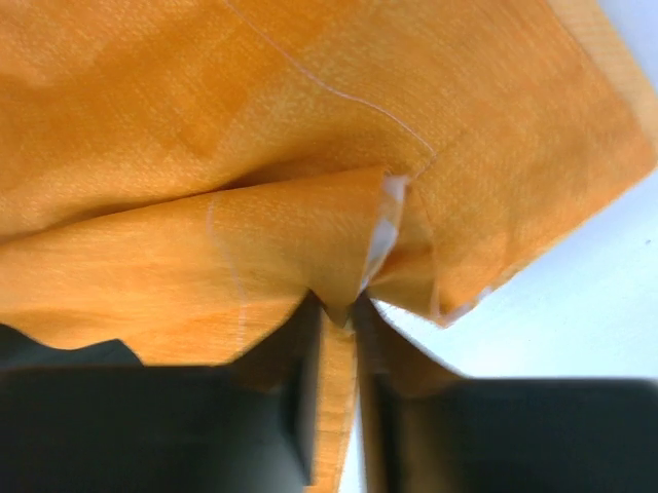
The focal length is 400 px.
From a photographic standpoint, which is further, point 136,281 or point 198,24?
point 136,281

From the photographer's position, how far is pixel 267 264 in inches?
5.21

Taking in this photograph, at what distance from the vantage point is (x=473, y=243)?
13.1cm

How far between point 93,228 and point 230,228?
0.158 ft

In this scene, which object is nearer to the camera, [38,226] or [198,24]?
[198,24]

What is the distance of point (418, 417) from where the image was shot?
0.040 meters

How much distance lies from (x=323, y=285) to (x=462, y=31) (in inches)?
3.31

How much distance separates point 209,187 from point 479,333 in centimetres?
11.0

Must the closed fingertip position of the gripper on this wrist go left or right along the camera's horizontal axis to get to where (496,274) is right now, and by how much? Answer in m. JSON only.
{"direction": "right", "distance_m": 0.054}

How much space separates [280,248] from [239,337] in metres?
0.048

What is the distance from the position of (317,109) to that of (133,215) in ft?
0.229

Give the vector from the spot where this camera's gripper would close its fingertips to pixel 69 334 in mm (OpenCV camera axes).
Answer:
(-105, 15, 6)

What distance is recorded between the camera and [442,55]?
111 mm

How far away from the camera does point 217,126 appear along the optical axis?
0.395 feet

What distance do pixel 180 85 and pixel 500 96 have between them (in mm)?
93

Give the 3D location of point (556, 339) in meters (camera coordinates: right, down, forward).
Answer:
(0.083, 0.035, 0.149)

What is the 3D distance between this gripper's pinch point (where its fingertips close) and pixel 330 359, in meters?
0.023

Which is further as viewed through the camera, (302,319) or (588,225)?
(588,225)

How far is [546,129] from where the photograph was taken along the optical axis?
11.6cm

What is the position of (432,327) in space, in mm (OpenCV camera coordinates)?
(37, 30, 150)

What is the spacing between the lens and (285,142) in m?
0.122

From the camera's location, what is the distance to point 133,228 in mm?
131

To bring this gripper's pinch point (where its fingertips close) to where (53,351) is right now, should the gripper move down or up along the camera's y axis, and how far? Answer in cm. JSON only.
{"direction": "down", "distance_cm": 2.4}

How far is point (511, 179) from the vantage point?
0.122 metres

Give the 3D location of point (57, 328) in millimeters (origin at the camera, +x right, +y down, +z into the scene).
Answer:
(-108, 32, 155)
